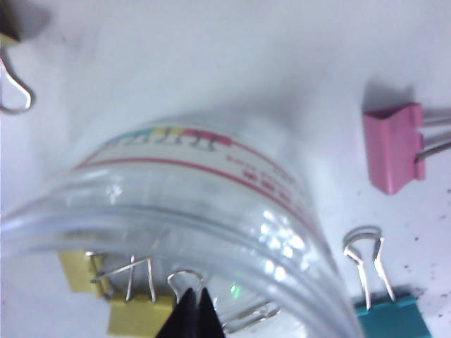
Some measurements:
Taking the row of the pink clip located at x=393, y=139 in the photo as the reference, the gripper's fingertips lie below it.
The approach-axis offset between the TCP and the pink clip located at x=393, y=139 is 26 mm.
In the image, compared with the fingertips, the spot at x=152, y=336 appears lower.
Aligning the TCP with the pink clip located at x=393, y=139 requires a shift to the right.
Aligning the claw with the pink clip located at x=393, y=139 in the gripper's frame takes 58 mm to the right and 39 mm up.
